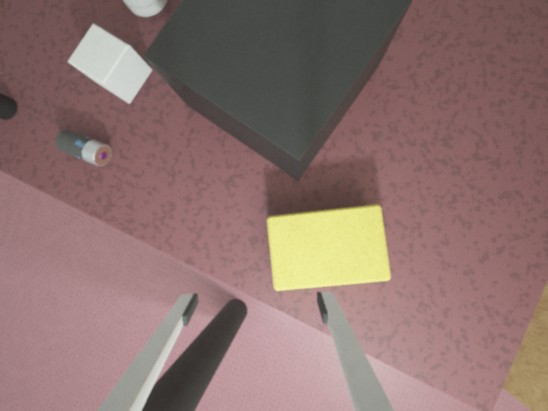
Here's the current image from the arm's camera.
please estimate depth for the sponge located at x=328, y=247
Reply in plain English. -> The sponge located at x=328, y=247 is at a depth of 10.5 inches.
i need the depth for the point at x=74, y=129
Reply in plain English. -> From the lens, the point at x=74, y=129 is about 13.3 inches away.
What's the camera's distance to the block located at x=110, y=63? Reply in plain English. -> From the viewpoint of this photo, the block located at x=110, y=63 is 11.3 inches away.
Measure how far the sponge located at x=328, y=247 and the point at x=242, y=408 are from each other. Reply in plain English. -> Measured in 3D, the distance from the sponge located at x=328, y=247 to the point at x=242, y=408 is 41.6 inches.
